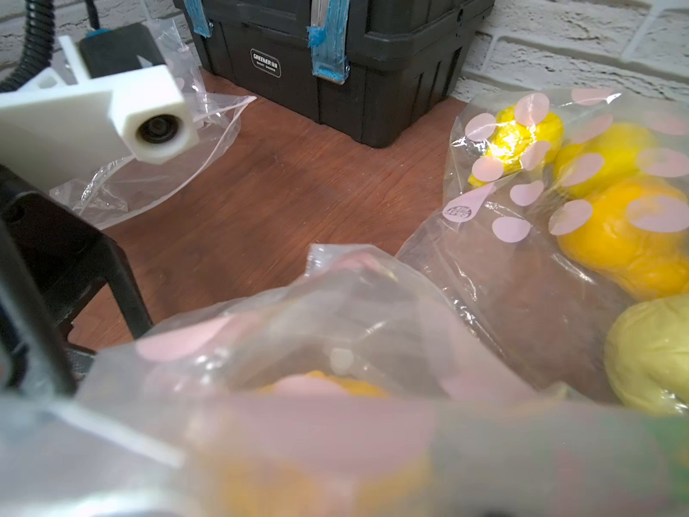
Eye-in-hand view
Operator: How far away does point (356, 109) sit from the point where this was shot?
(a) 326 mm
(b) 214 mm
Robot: (a) 326 mm
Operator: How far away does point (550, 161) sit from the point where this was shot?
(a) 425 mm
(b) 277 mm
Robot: (b) 277 mm
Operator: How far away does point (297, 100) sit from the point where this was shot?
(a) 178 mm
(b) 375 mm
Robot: (b) 375 mm
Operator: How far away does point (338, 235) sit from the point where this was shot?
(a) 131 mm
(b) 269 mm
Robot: (b) 269 mm
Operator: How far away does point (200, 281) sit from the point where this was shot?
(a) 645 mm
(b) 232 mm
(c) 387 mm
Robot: (b) 232 mm
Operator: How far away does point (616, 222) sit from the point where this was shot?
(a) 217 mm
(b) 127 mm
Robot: (a) 217 mm
